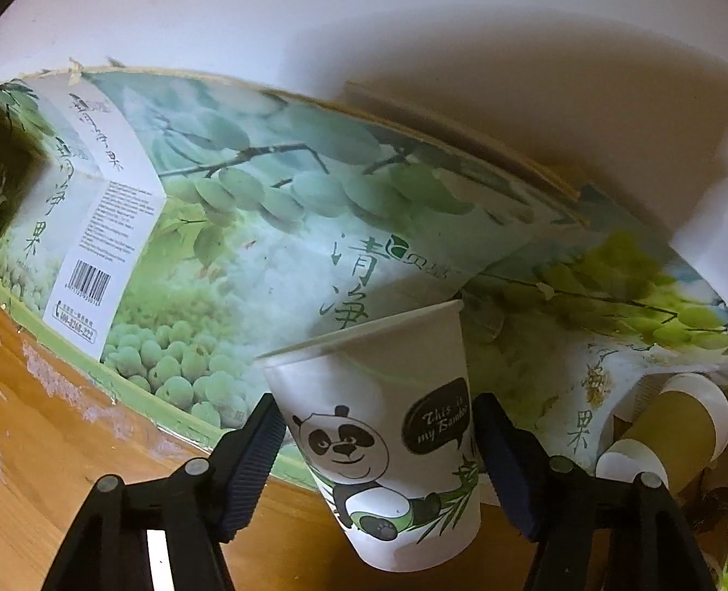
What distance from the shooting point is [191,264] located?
0.147 meters

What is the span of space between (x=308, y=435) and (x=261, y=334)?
0.227 feet

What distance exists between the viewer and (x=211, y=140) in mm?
98

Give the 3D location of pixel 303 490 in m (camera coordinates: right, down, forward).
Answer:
(-0.028, 0.088, 0.131)

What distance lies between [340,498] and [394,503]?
1.7 centimetres

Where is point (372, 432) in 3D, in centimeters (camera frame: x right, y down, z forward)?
(0.2, 3.5, 8.0)

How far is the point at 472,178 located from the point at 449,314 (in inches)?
1.42

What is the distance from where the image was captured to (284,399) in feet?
0.294

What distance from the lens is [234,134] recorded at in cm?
9.1

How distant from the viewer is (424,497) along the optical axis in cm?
8.1

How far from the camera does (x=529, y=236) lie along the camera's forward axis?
0.089 metres

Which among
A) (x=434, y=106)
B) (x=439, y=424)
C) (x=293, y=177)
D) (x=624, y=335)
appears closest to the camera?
(x=434, y=106)

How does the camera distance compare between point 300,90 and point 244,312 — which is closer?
point 300,90

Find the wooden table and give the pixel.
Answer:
(49, 439)

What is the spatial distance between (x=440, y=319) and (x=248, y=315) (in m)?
0.095

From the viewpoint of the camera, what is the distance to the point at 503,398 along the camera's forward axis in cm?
15.2

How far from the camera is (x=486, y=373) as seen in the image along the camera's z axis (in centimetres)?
15.4

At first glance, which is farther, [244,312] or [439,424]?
[244,312]
